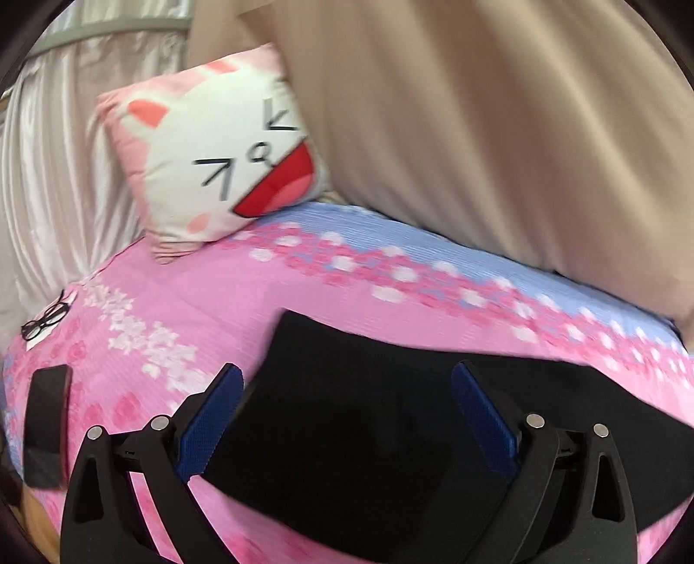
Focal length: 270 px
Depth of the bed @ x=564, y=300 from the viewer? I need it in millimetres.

Maybe 379 millimetres.

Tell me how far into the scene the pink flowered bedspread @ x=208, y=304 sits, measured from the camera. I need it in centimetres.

It's 30.5 centimetres away.

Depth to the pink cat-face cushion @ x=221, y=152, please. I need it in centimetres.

Close to 34.1 centimetres.

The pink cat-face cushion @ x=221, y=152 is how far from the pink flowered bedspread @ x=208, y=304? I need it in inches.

I get 9.2 inches.

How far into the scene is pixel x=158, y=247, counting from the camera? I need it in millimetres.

Estimated at 369 millimetres.

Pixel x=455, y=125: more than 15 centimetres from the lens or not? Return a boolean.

True

